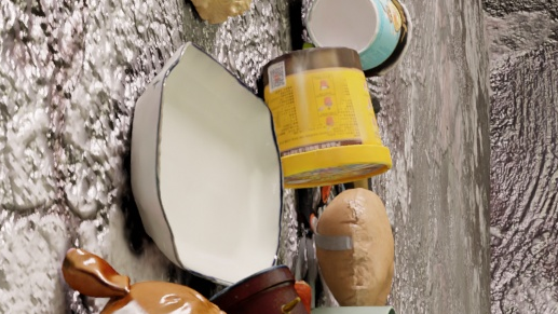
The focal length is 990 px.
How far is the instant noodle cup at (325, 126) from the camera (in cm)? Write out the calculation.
Endpoints: (304, 49), (341, 184)
Actual span ~ 13.0 cm
Span in the image = sqrt((341 - 304)**2 + (184 - 49)**2) = 140 px
Depth = focal length * actual span / span in the image = 990 * 13.0 / 140 = 91.9 cm
